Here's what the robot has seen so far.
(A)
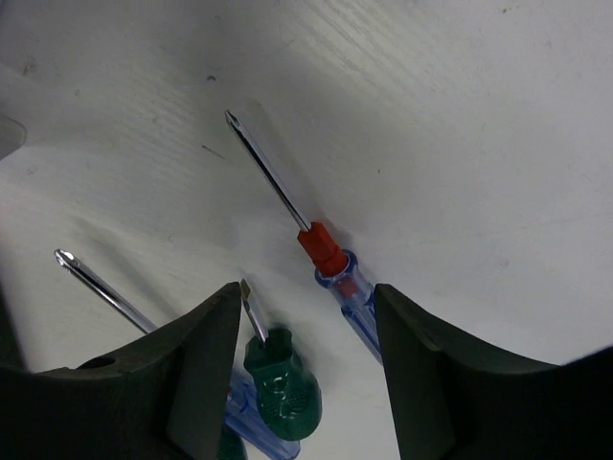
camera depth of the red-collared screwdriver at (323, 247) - 15.6 centimeters
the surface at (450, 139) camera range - 15.0 centimeters
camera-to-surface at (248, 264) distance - 17.0 centimeters
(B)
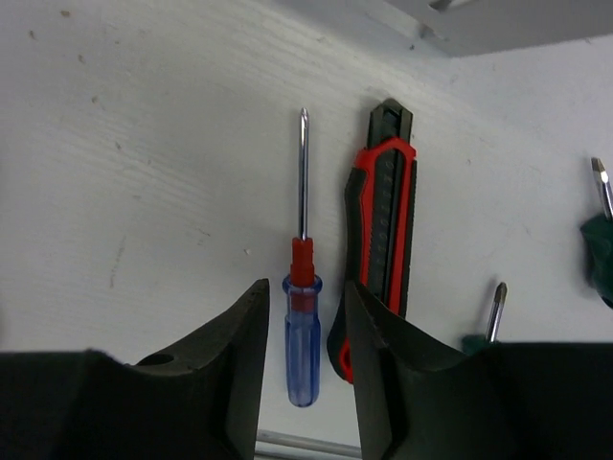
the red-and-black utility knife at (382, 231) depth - 18.3 centimeters
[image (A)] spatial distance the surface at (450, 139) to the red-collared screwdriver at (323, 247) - 6.7 centimeters
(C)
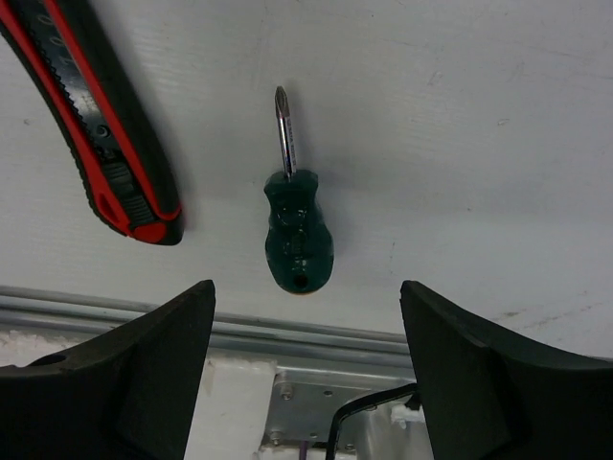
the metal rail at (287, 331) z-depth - 24.4 centimeters
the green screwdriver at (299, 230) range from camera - 16.6 centimeters
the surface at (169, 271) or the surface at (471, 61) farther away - the surface at (169, 271)
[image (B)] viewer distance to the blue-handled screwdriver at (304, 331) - 19.3 centimeters
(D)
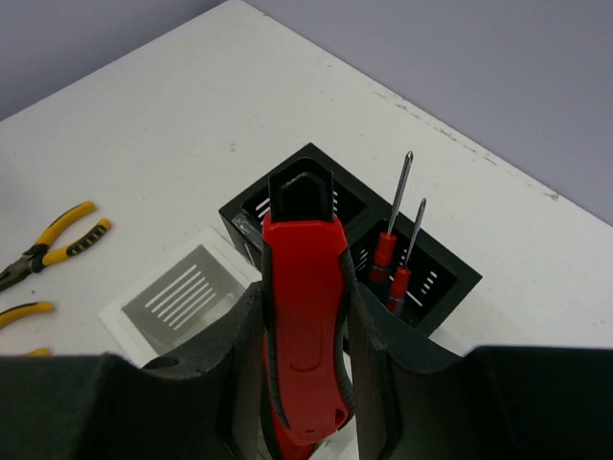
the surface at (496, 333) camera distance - 38.0 centimeters
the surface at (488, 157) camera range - 49.4 centimeters
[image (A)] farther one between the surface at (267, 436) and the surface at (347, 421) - the surface at (347, 421)
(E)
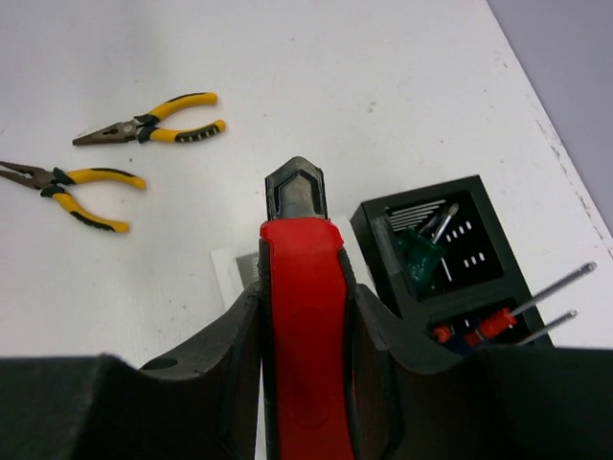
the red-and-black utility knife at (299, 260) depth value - 12.2 centimeters
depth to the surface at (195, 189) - 41.3 centimeters
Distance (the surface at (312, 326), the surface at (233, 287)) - 15.0 centimeters
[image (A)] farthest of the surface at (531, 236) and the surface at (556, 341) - the surface at (556, 341)
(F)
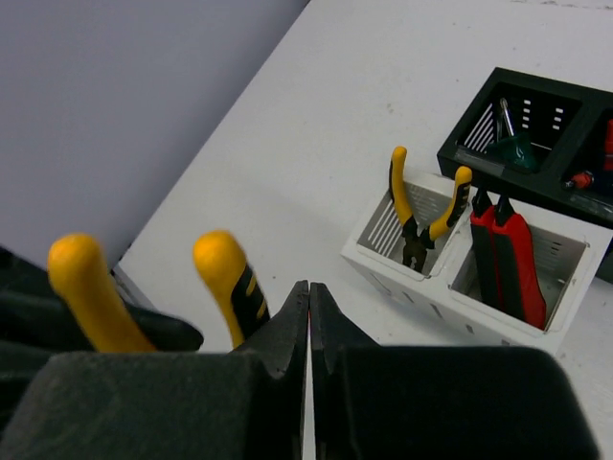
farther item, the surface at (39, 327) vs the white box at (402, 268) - the white box at (402, 268)
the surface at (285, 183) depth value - 58.5 centimeters
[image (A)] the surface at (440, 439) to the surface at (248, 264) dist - 11.3 centimeters
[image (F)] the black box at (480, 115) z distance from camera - 35.9 centimeters
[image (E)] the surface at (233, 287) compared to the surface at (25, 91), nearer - the surface at (233, 287)
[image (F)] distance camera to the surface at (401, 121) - 53.8 centimeters
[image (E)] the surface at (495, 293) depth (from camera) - 28.2 centimeters
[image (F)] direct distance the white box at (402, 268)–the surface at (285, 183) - 30.6 centimeters
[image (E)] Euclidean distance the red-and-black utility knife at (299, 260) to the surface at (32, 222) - 38.3 centimeters
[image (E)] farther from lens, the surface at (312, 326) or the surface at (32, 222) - the surface at (32, 222)
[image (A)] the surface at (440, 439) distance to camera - 7.5 centimeters
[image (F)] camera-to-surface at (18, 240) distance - 58.5 centimeters
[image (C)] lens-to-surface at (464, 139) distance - 17.0 centimeters
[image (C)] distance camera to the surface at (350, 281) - 21.9 centimeters
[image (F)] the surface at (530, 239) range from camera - 29.3 centimeters
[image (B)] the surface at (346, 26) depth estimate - 16.0 centimeters
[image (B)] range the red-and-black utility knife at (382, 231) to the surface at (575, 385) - 15.2 centimeters
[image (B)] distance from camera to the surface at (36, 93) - 15.0 centimeters
